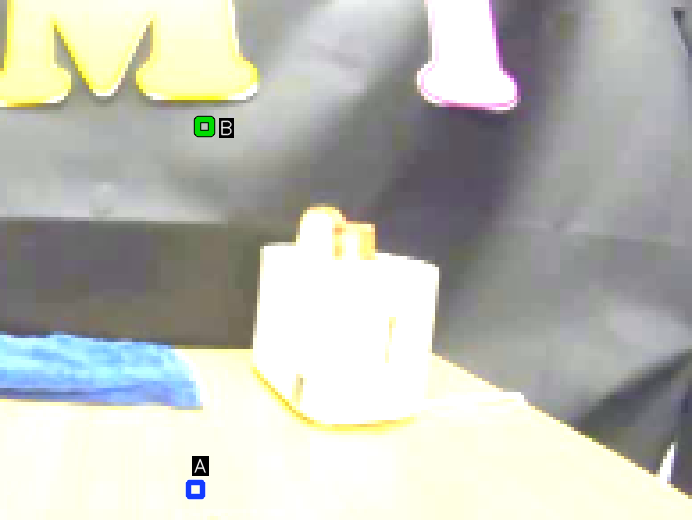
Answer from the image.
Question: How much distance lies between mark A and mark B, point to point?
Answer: 494 millimeters.

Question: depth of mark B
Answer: 664 millimeters.

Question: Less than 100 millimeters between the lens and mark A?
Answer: No.

